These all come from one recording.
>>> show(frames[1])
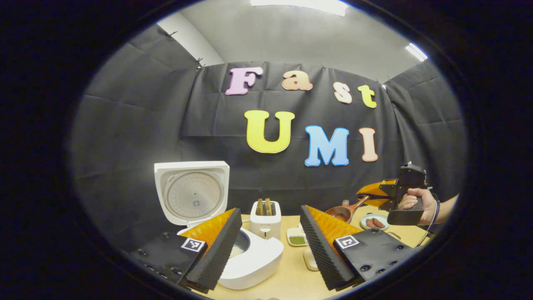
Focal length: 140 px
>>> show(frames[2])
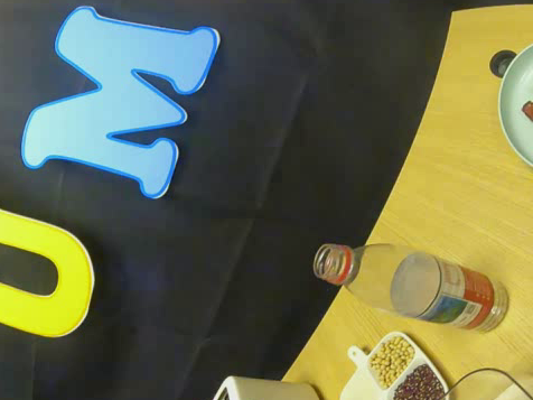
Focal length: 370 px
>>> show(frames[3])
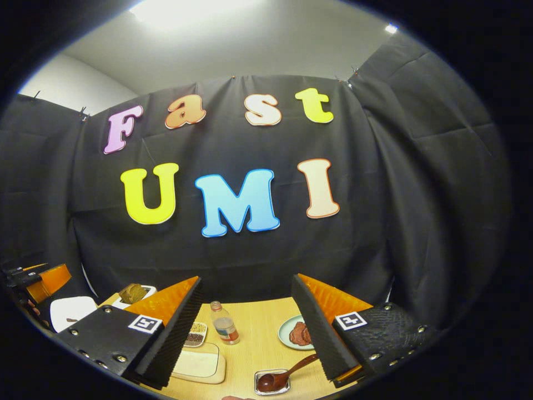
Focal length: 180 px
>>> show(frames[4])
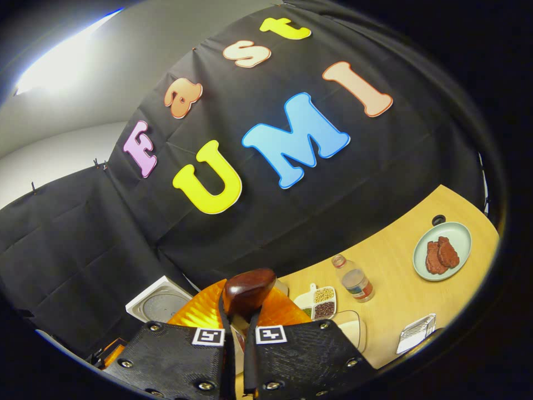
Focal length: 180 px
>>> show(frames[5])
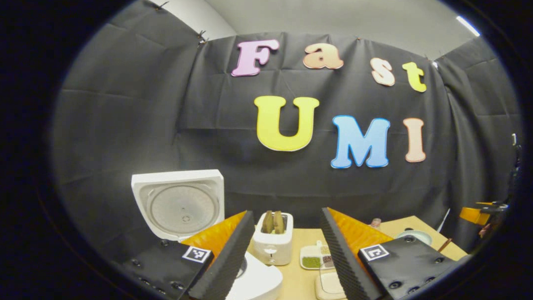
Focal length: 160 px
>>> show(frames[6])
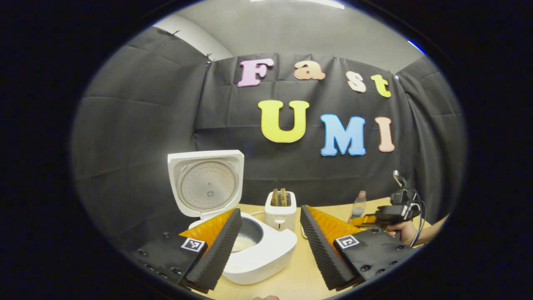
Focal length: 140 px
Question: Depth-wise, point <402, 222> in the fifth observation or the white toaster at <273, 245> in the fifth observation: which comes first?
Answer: white toaster at <273, 245> in the fifth observation

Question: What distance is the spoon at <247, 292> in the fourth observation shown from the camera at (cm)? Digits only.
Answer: 8.4

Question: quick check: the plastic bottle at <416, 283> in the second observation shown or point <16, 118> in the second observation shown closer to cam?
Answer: plastic bottle at <416, 283> in the second observation shown

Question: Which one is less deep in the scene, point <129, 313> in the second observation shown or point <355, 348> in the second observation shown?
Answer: point <355, 348> in the second observation shown

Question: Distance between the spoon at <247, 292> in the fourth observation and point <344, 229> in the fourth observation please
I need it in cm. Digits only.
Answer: 70.4

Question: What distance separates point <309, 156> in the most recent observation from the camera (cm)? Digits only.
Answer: 86.6

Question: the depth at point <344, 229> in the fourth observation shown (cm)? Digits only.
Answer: 69.4

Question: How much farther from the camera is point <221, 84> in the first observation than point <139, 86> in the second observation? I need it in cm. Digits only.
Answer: 39.8

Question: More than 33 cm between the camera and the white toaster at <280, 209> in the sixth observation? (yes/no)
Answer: yes

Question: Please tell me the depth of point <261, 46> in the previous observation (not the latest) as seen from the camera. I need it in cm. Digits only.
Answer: 88.5

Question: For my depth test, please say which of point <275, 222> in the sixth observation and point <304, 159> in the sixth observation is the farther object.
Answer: point <304, 159> in the sixth observation

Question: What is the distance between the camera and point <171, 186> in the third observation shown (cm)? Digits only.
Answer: 72.3

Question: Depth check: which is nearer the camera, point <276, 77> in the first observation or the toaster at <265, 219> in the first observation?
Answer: toaster at <265, 219> in the first observation

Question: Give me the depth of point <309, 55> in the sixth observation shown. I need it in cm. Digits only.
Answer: 84.6

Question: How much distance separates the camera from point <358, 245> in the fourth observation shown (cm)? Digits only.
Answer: 62.5

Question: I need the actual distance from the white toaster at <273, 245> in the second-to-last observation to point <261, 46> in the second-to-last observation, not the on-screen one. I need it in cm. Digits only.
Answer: 126.8

